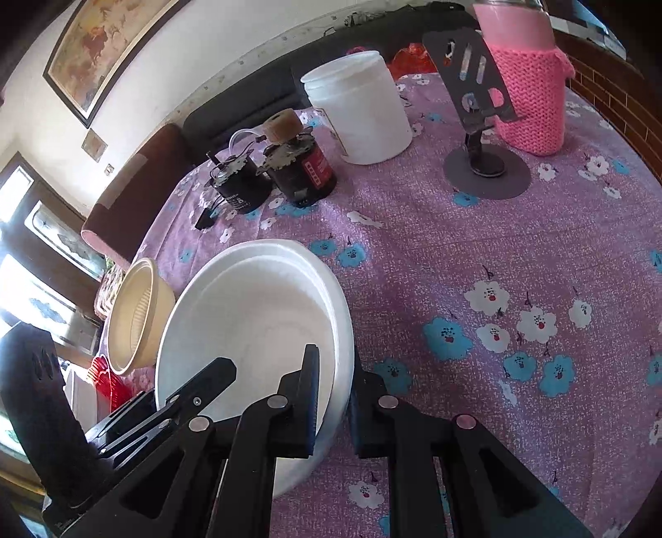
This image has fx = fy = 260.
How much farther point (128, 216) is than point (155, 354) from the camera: 822 millimetres.
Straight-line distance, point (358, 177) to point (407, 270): 119 millimetres.
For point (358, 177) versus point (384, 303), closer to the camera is point (384, 303).
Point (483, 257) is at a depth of 142 millimetres.
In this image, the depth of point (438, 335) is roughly 131 millimetres.
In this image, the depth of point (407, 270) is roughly 160 millimetres.
